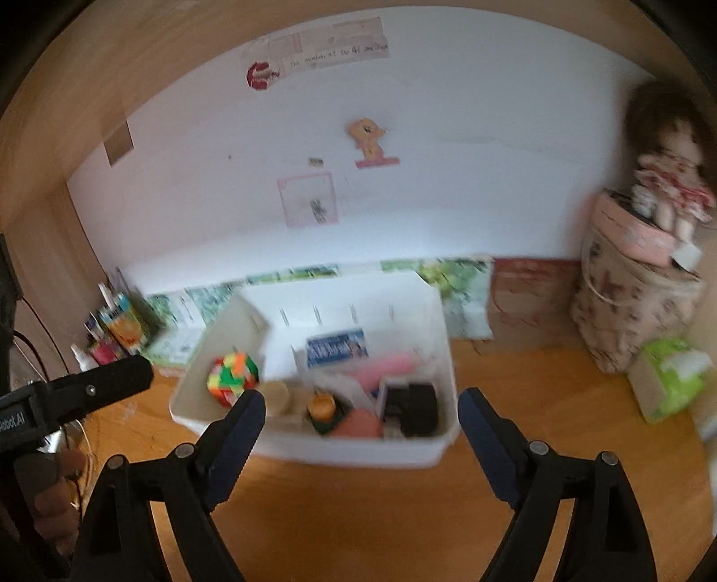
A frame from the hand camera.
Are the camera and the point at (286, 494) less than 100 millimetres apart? No.
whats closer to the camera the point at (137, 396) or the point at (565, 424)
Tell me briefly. Closer: the point at (565, 424)
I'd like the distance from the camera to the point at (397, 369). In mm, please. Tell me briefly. Somewhere near 341 millimetres.
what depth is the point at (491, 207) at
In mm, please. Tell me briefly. 305 millimetres from the camera.
